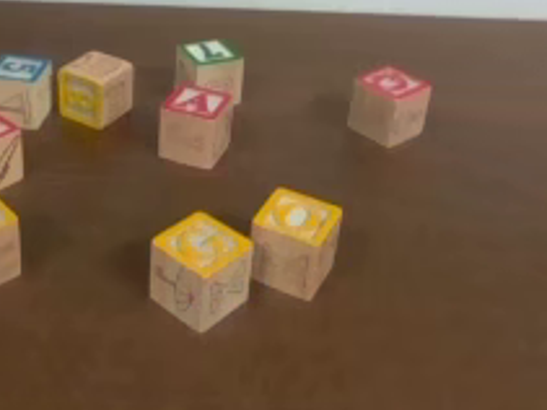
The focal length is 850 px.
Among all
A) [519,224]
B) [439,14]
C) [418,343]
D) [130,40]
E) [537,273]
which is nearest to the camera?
[418,343]

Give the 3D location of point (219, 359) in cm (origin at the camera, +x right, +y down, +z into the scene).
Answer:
(-2.3, 6.0, 33.8)

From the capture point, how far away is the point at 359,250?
1.322 feet

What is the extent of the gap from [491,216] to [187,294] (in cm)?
16.8

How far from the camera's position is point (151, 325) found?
1.137 ft

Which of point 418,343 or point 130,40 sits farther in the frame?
point 130,40

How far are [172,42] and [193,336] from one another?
0.275 m

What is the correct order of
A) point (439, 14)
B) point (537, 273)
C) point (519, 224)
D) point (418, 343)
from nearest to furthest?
1. point (418, 343)
2. point (537, 273)
3. point (519, 224)
4. point (439, 14)

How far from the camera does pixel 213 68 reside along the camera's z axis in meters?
0.485

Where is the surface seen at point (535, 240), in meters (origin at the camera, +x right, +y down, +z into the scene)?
(0.118, 0.015, 0.425)

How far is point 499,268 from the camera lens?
405 mm

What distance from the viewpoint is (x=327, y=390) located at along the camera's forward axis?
33.3cm

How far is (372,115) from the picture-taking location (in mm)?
482

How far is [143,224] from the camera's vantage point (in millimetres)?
399

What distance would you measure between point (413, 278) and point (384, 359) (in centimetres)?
5.2

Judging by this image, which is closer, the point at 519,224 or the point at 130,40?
the point at 519,224

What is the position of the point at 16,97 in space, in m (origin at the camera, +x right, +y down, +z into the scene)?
(-0.142, -0.059, 0.449)

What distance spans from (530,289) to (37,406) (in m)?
0.217

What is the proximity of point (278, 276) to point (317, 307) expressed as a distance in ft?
0.067

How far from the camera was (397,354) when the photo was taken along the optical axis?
0.353m

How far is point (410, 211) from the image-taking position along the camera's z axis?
0.433m

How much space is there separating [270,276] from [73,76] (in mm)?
170
